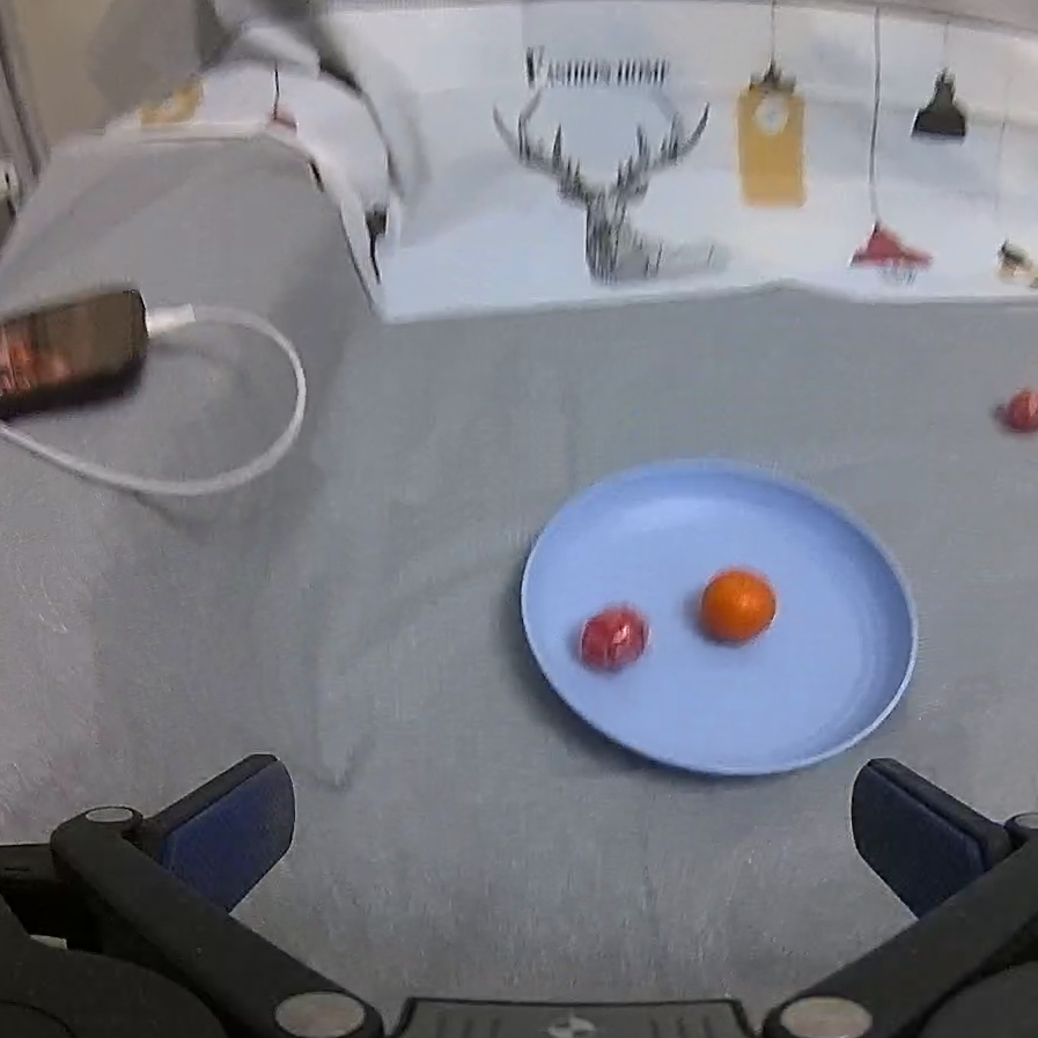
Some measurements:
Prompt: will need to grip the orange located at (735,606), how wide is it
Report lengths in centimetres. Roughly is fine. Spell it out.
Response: four centimetres

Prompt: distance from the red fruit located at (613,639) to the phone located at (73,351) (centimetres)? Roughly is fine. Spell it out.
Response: twenty-eight centimetres

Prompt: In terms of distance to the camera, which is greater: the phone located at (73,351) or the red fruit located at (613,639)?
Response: the red fruit

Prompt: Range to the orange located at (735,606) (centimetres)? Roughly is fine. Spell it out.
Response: forty-one centimetres

